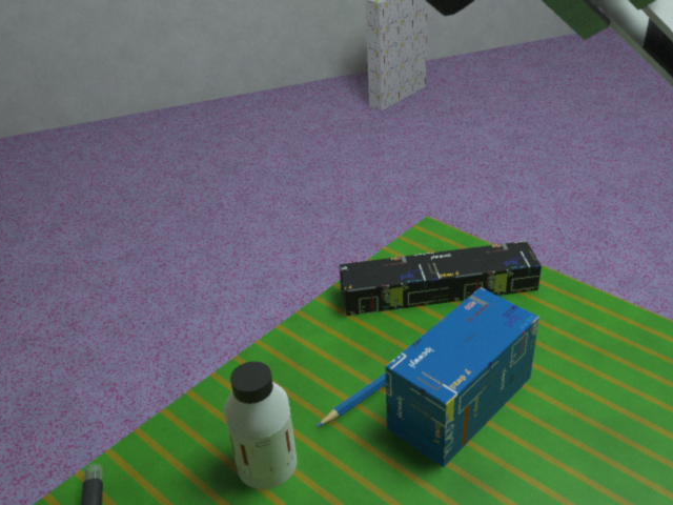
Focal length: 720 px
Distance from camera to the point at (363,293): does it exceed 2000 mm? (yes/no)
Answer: No.
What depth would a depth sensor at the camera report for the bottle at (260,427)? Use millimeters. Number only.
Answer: 528
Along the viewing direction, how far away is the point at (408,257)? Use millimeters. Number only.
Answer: 745
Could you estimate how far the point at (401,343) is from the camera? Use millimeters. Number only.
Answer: 691
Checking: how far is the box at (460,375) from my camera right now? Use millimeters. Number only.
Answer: 551
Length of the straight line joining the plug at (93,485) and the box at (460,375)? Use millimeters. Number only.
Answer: 297
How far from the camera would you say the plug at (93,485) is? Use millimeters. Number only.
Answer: 569
